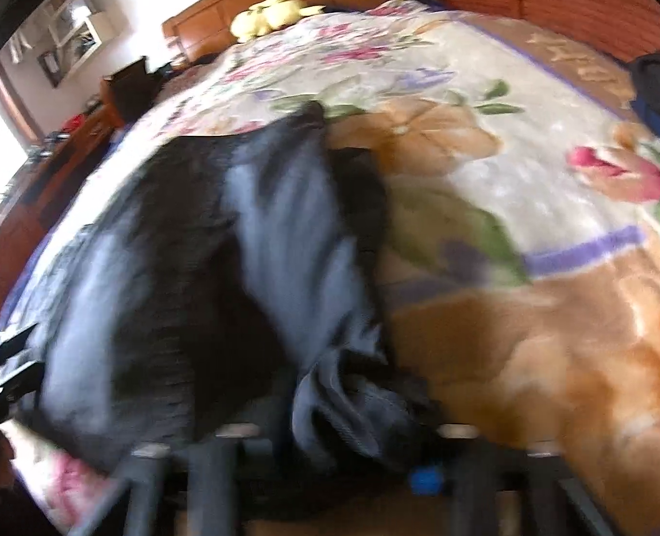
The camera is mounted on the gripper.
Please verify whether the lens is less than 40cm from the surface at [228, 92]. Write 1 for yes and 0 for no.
0

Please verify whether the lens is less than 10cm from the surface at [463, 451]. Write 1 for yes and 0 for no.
1

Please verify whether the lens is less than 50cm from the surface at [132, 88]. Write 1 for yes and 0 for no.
0

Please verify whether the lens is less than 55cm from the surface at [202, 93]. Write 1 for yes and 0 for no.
0

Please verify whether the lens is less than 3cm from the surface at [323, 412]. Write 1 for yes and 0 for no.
0

